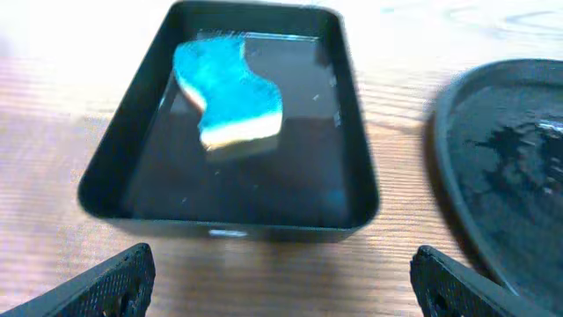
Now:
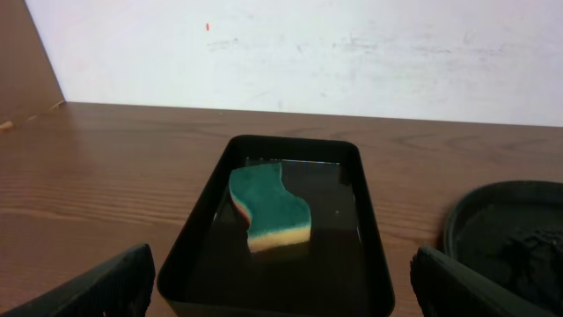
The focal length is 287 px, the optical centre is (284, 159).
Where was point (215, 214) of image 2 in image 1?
[161, 102]
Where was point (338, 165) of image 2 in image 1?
[315, 39]
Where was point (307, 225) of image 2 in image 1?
[276, 115]
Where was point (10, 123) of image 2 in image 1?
out of view
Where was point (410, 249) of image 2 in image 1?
[395, 140]
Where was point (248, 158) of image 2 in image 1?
[201, 31]
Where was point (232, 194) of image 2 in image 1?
[180, 76]
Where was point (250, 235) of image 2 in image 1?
[204, 129]
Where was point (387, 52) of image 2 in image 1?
out of view
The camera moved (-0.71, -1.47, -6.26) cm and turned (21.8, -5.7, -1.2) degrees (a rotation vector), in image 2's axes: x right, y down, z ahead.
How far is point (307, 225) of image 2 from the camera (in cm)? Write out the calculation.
Match in image 1: (276, 115)
Lens distortion: small
Without the rotation = (276, 115) rotated by (-21.8, 5.7, 1.2) degrees = (305, 226)
Parallax in x = 305 − 307 = -2 px, too small to triangulate
Depth by eye ≈ 29.4 cm
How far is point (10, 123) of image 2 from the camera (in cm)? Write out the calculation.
Match in image 1: out of view, so can't triangulate
Depth by eye ≈ 53.4 cm
